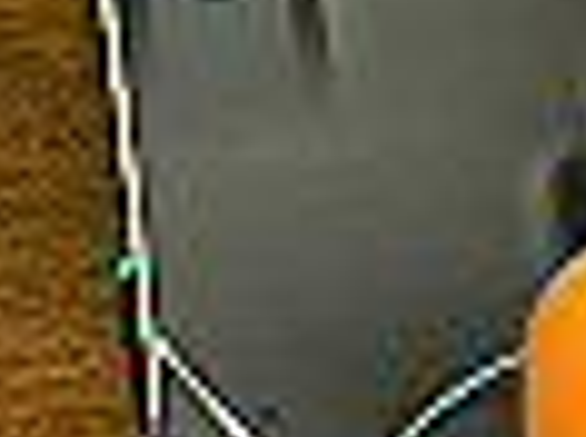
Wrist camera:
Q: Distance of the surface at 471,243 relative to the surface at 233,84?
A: 13.6 cm
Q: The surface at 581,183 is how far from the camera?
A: 43.5 cm
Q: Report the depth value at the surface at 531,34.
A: 45.4 cm
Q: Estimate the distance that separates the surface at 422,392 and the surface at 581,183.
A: 13.2 cm
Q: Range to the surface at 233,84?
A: 43.6 cm
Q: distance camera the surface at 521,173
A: 43.4 cm
